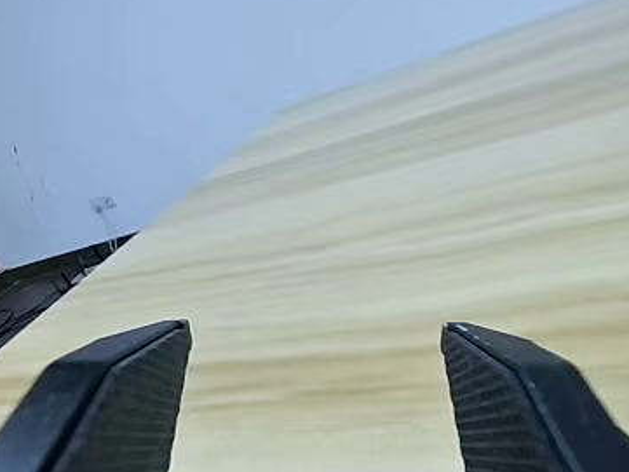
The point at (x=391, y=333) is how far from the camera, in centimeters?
Around 23.7 cm
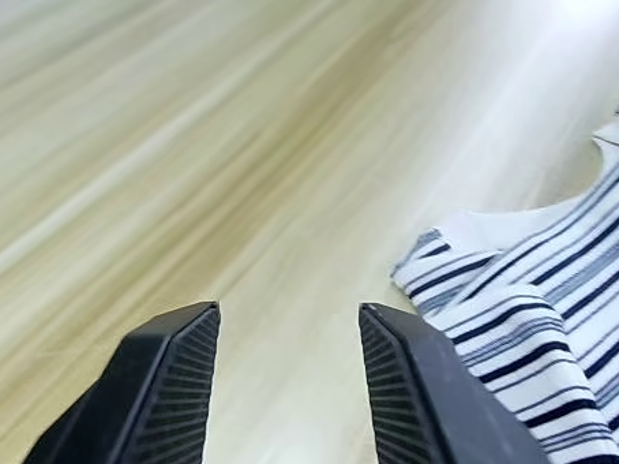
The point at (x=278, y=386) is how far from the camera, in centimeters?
Around 17.5 cm
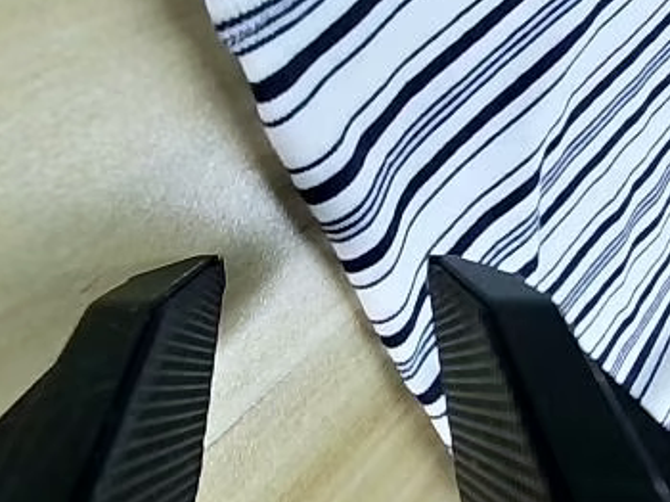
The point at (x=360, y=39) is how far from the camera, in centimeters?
Around 10.5 cm
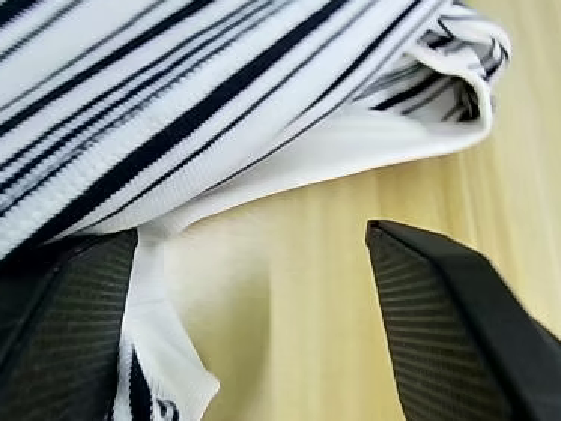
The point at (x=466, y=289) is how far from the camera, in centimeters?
Around 6.5 cm
